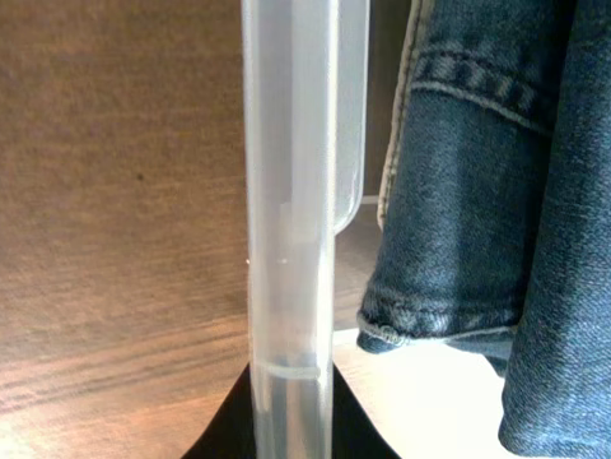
Prompt: Is the jeans at (549,191) more distant from the camera than 14 centimeters?
Response: no

Prompt: The point at (17,70) — depth in cm?
Response: 14.9 centimeters

Prompt: depth from camera for the point at (452,165)
Report lengths in cm.
Response: 9.3 centimeters

Prompt: What's the distance from my viewpoint to the point at (101,380) in cm?
Response: 18.2 centimeters

Prompt: How much is the distance from the jeans at (549,191) to the point at (101,380) in cm?
Response: 18.8 centimeters

Prompt: At what distance from the camera does the point at (383,333) appear in cm?
Response: 10.0 centimeters

Prompt: How much distance separates the camera from the point at (176,163) in cm?
Response: 17.0 centimeters

